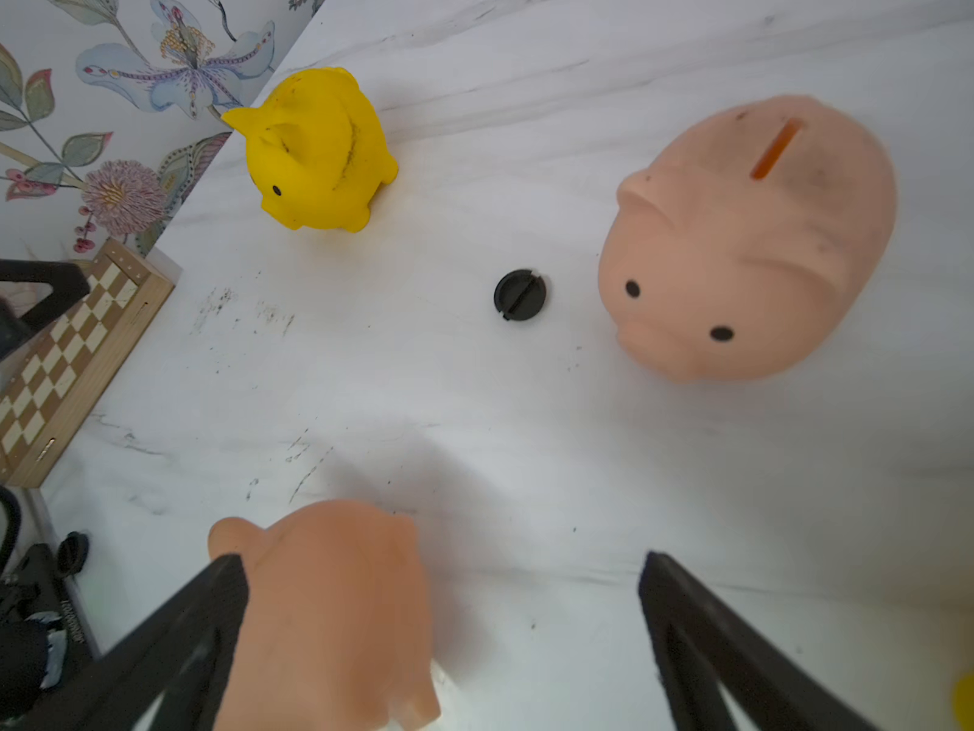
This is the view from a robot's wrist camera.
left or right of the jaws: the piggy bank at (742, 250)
right
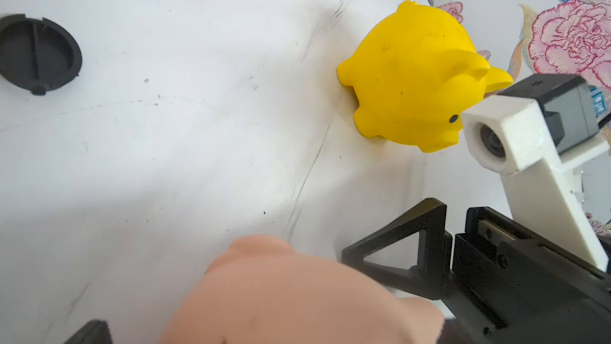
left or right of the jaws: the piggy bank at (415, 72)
right
